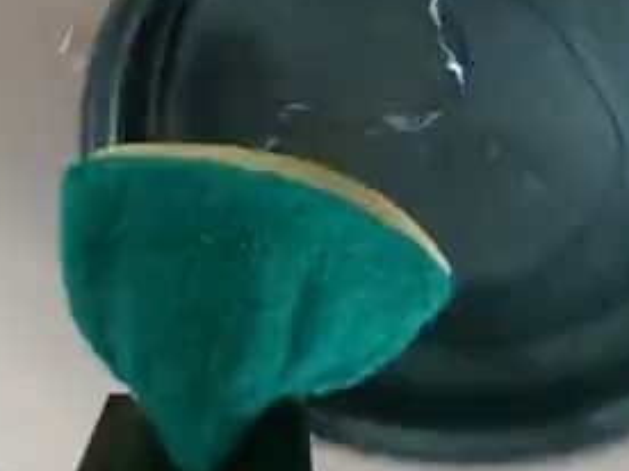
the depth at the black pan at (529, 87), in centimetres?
20.2 cm.

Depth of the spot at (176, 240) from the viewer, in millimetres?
133 mm.

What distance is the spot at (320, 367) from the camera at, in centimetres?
13.6 cm.

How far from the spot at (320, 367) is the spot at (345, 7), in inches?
3.7 in.

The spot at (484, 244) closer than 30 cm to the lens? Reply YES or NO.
YES.

